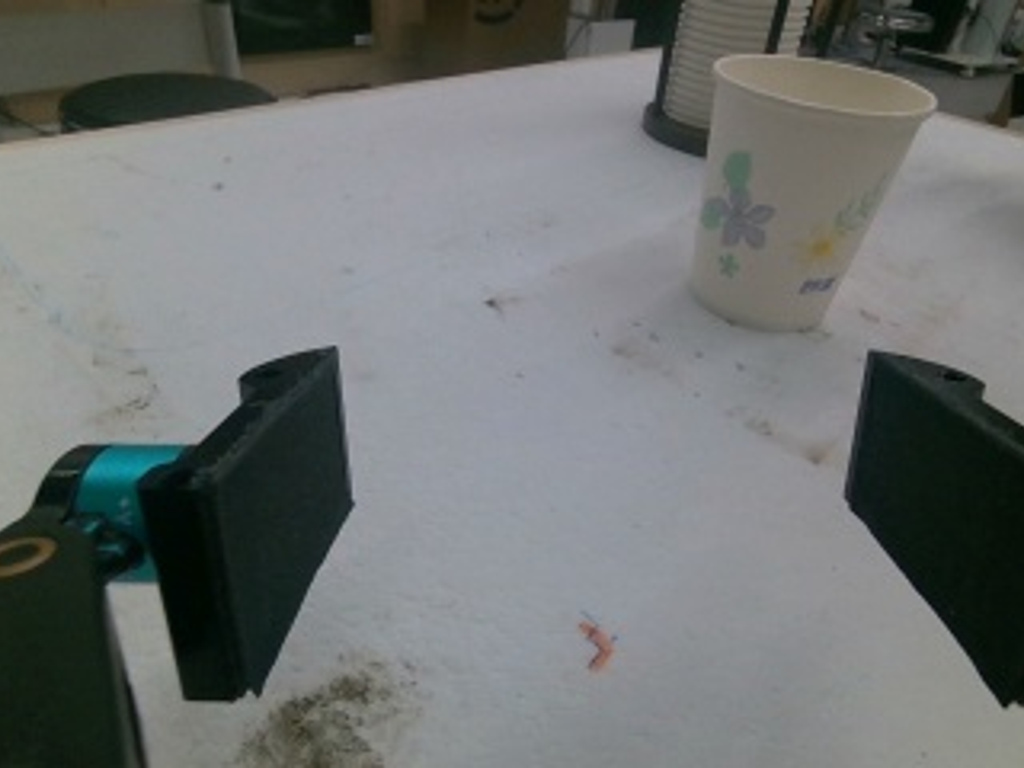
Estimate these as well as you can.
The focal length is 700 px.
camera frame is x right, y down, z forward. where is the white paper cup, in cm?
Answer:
(8.2, -7.7, 20.2)
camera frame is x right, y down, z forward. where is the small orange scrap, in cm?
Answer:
(1.2, 5.2, 14.5)
